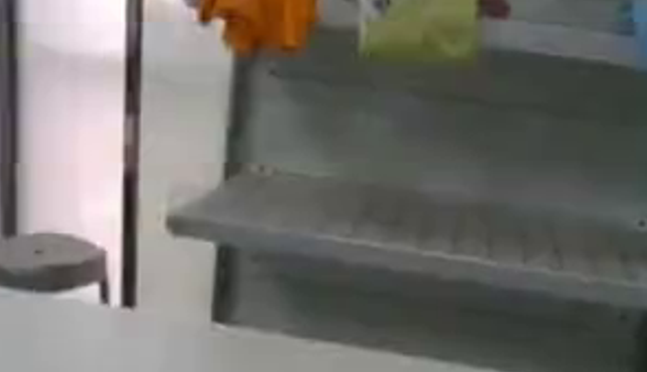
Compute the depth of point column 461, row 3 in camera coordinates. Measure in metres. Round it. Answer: ~1.1 m
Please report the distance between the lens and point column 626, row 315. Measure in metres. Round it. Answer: ~1.4 m
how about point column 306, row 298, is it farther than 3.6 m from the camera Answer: no
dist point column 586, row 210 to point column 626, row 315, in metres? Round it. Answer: ~0.2 m
